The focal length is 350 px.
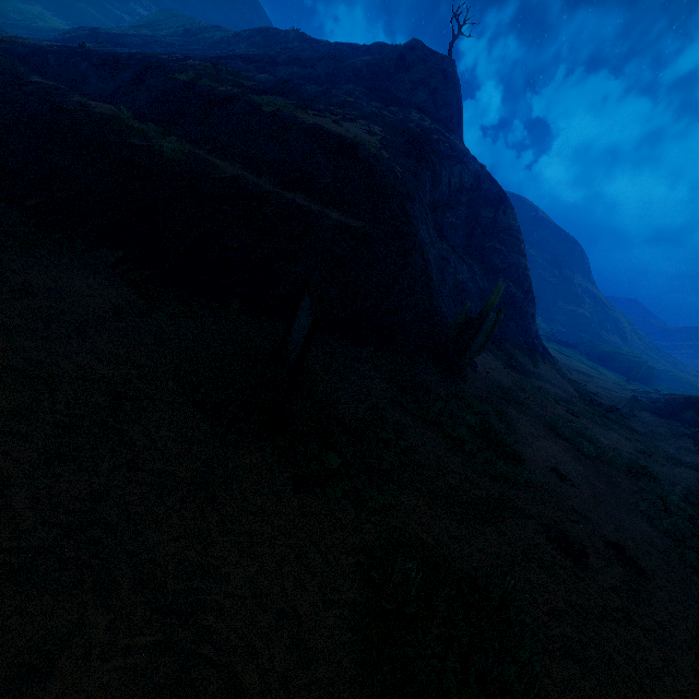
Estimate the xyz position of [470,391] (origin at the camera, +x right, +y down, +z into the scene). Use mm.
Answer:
(4670, 1627, 13523)

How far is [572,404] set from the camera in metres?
20.0

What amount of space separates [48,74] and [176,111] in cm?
1158

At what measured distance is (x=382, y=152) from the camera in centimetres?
1761

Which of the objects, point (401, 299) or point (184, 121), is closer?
point (401, 299)

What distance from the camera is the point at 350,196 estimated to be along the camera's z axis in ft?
46.6

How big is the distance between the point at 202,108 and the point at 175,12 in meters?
61.4

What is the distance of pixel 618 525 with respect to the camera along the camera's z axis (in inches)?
333

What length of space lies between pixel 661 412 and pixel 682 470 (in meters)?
13.7

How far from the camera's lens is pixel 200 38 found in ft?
141

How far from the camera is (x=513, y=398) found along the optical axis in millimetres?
15492

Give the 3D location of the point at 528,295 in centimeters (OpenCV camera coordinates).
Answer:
(1510, -457, 2955)

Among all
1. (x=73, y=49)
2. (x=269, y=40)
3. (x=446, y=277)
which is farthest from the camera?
(x=269, y=40)

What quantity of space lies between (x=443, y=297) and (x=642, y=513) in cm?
1224

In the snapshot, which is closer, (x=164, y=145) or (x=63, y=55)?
(x=164, y=145)

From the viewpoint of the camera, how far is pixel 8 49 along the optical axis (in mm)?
20312

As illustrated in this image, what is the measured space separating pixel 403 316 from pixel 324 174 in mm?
6505

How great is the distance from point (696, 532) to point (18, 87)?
1057 inches

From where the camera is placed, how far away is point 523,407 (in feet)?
47.8

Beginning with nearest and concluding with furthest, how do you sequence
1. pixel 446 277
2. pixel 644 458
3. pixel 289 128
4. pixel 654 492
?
pixel 654 492, pixel 289 128, pixel 644 458, pixel 446 277

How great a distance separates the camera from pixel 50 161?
10586 mm

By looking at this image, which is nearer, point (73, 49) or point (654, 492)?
point (654, 492)

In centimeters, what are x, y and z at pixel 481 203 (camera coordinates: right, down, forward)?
(1081, -1198, 2872)
